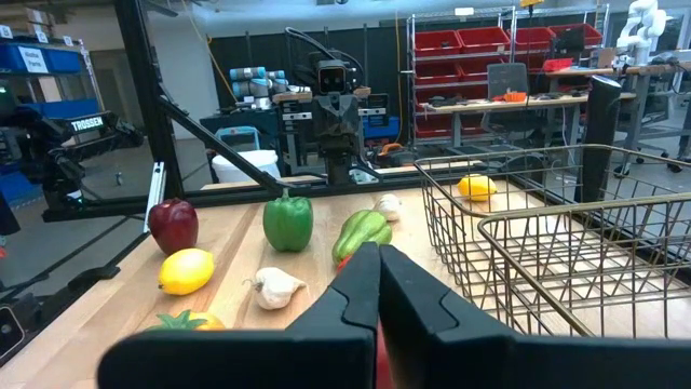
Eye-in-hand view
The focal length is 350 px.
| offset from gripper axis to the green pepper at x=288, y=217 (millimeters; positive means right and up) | -94, -146 |
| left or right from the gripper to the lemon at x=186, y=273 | left |
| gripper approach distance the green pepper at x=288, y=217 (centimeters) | 35.5 |
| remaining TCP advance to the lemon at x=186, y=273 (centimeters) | 26.6 |
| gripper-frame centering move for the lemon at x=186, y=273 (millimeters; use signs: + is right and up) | -207, -181 |
